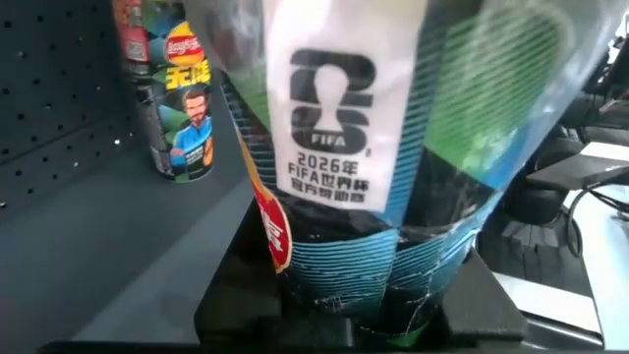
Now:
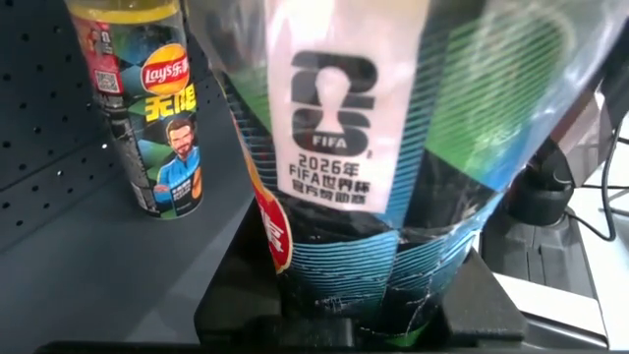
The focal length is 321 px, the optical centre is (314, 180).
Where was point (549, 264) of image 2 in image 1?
[545, 262]
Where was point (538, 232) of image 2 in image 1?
[534, 231]
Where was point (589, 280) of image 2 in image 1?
[584, 279]
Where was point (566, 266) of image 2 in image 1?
[561, 265]
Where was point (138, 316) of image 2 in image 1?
[146, 262]
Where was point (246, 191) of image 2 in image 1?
hidden
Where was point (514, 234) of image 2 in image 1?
[511, 233]
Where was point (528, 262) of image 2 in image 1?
[524, 260]
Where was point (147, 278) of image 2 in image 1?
[158, 232]
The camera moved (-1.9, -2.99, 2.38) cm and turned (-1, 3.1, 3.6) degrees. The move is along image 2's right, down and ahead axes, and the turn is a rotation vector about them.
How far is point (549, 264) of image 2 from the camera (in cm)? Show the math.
Match in image 1: (545, 262)
Lens distortion: small
With the camera's turn undone = (545, 262) rotated by (1, -3.1, -3.6) degrees = (523, 240)
Disparity in x = 523 − 549 = -26 px
Pixels from centre = 523 − 314 = 209 px
Depth = (focal length × move right − pixels from centre × move ahead) ÷ disparity = (321 × (-1.9) − 209 × 2.38) ÷ (-26) = (-609.9 − 497.42) ÷ (-26) = -1107.32 ÷ (-26) = 42.6 cm
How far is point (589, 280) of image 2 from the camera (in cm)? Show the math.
Match in image 1: (584, 279)
Lens distortion: small
With the camera's turn undone = (584, 279) rotated by (1, -3.1, -3.6) degrees = (560, 253)
Disparity in x = 560 − 589 = -29 px
Pixels from centre = 560 − 314 = 246 px
Depth = (focal length × move right − pixels from centre × move ahead) ÷ disparity = (321 × (-1.9) − 246 × 2.38) ÷ (-29) = (-609.9 − 585.48) ÷ (-29) = -1195.38 ÷ (-29) = 41.2 cm
